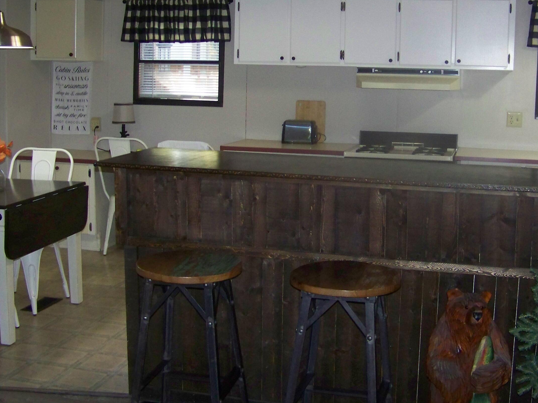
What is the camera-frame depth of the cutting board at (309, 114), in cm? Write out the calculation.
Opposite edges: (317, 100), (317, 142)
Actual size across the line of sight ≈ 33.0 cm
Size in the image = 142 − 100 = 42 px
Focal length ≈ 780 px
Distance from the camera = focal length × actual size / size in the image = 780 × 33.0 / 42 = 612.9 cm
